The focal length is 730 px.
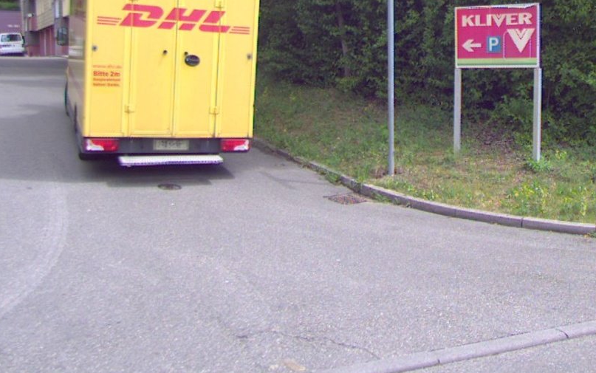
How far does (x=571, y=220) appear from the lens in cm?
762

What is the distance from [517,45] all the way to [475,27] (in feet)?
2.04

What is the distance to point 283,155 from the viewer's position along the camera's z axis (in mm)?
11293

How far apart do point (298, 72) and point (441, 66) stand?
4.13 m

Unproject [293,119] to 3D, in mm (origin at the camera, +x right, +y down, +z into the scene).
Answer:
(-66, -1113, 12523)

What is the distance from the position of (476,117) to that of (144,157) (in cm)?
512

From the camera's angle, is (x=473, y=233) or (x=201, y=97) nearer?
(x=473, y=233)

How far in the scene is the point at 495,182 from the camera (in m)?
8.90

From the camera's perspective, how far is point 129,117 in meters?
8.93

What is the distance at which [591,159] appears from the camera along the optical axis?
30.3 ft

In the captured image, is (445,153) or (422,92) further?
(422,92)

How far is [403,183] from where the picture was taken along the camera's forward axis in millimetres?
9063

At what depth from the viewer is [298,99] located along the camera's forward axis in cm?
1347

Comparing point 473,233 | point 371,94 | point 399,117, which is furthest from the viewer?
point 371,94

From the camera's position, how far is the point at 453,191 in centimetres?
858

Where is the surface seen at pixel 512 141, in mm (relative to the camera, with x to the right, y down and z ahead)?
(3124, -617, 10284)

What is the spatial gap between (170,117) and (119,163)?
82 cm

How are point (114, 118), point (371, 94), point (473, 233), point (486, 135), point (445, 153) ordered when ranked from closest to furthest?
point (473, 233), point (114, 118), point (445, 153), point (486, 135), point (371, 94)

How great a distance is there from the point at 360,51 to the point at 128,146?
5108 millimetres

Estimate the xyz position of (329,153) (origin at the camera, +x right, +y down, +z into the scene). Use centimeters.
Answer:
(47, -47, 1060)

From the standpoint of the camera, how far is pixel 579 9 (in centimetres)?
959

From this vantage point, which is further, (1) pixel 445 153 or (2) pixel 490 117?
(2) pixel 490 117

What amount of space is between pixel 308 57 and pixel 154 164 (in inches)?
243
